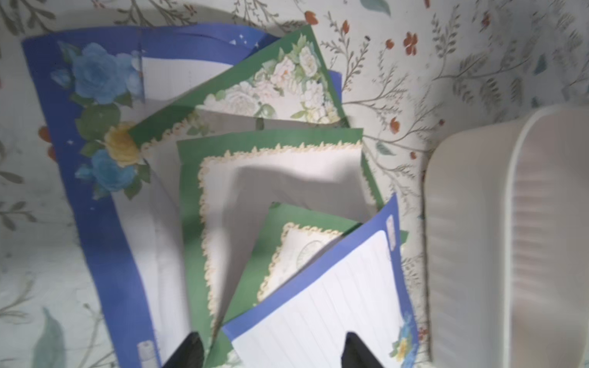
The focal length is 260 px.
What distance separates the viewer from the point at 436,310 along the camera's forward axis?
9.30 inches

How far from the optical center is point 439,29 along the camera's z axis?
0.23 m

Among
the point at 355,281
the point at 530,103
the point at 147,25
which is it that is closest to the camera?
the point at 147,25

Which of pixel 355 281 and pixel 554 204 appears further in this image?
pixel 554 204

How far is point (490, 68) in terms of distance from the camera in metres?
0.27

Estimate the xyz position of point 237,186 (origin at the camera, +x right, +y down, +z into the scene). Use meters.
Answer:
(-0.029, 0.002, 0.128)

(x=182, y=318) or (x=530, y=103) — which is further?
(x=530, y=103)

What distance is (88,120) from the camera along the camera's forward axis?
0.343ft

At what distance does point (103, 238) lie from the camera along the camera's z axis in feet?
0.36

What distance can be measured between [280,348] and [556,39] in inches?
17.31

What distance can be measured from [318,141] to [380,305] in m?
0.11

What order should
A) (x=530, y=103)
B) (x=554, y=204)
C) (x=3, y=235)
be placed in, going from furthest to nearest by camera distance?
1. (x=530, y=103)
2. (x=554, y=204)
3. (x=3, y=235)

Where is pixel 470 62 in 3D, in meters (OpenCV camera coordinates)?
(0.158, -0.103, 0.257)

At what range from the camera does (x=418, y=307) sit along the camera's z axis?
242 millimetres

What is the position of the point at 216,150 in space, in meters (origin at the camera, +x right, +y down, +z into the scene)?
(-0.036, -0.014, 0.117)

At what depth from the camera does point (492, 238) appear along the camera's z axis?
182mm

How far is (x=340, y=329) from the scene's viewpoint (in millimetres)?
165

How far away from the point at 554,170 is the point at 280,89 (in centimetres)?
28.7

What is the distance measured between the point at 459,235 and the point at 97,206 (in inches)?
9.18

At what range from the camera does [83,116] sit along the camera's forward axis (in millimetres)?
104

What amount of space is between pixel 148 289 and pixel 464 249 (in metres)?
0.21

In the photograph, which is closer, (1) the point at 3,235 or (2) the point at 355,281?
(1) the point at 3,235

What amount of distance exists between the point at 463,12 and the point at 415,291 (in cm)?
23.2
